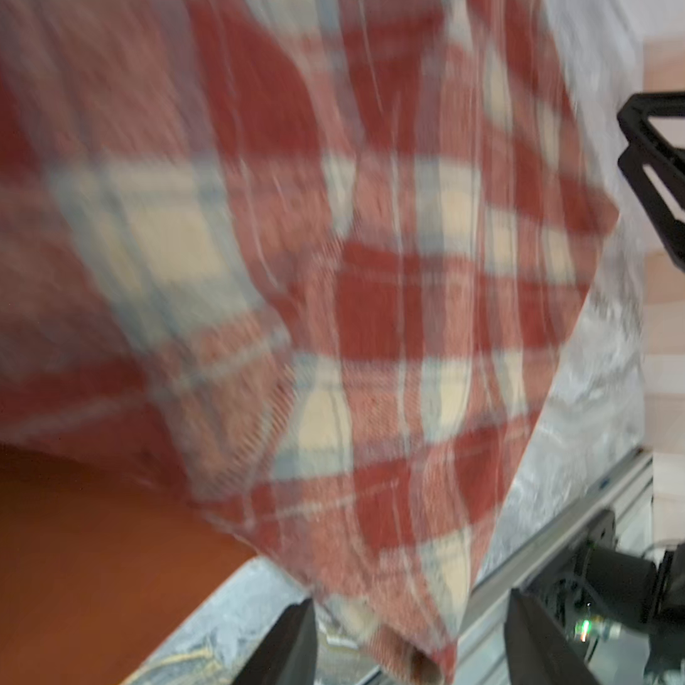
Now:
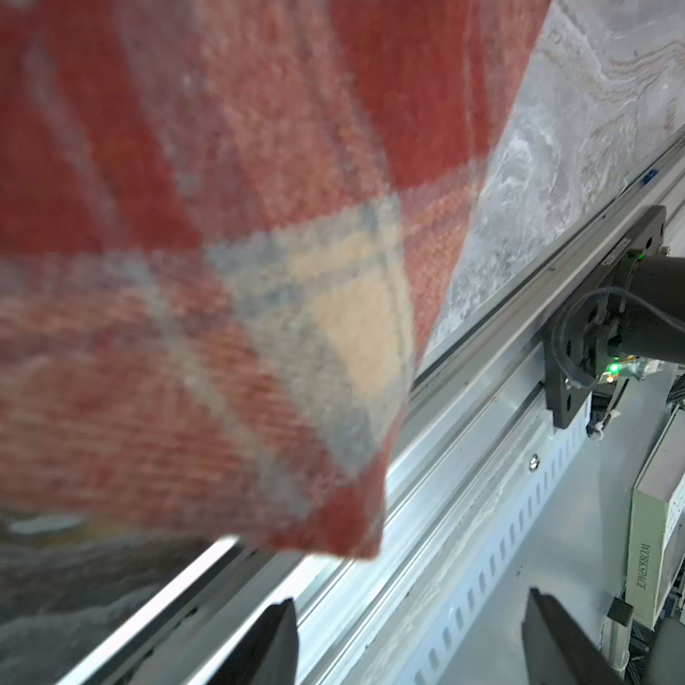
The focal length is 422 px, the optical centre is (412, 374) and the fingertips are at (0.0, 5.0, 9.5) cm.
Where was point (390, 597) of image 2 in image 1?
out of view
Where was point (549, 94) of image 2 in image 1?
[531, 458]
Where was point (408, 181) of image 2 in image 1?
[474, 520]
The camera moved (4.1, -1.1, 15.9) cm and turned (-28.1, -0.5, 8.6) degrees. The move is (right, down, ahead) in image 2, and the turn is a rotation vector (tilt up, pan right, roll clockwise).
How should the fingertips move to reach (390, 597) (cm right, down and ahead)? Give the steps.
Same point in image 1: out of view, so can't triangulate
Depth ≈ 16.2 cm
Right of the camera ≈ -0.8 cm
Down from the camera ≈ 8.0 cm
Offset = (right, down, depth) − fingertips = (-0.8, 8.0, 16.2) − (0.0, 5.0, 9.5) = (-0.8, 3.0, 6.7) cm
Would the fingertips close on that exact spot? no
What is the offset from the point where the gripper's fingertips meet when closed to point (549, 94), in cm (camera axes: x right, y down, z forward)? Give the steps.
Same point in image 1: (531, 458)
Lens distortion: small, but non-square pixels can throw off triangulation
Depth ≈ 17.7 cm
Right of the camera ≈ 5.8 cm
Down from the camera ≈ -11.0 cm
Offset = (right, down, depth) − fingertips = (5.8, -11.0, 17.7) − (0.0, 5.0, 9.5) = (5.8, -16.0, 8.2) cm
Would the fingertips close on that exact spot? no
